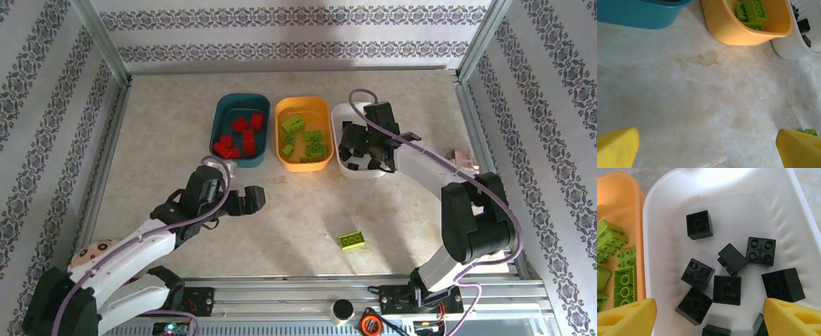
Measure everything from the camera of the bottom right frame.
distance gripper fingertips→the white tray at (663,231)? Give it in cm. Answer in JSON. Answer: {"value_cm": 12.8}
